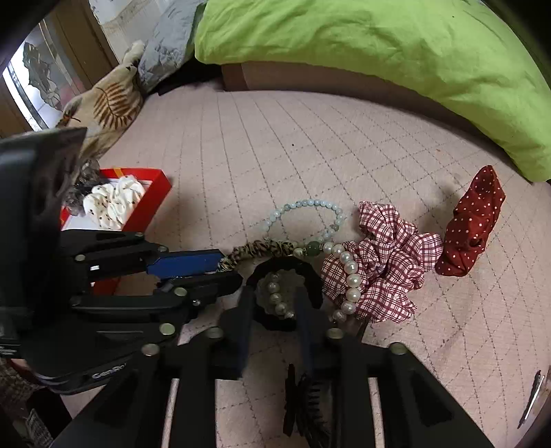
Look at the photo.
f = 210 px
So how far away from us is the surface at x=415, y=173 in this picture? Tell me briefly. It's about 7.1 inches away.
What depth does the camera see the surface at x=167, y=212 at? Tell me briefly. Roughly 8.8 inches.
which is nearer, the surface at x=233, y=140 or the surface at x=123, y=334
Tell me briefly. It looks like the surface at x=123, y=334 is nearer.
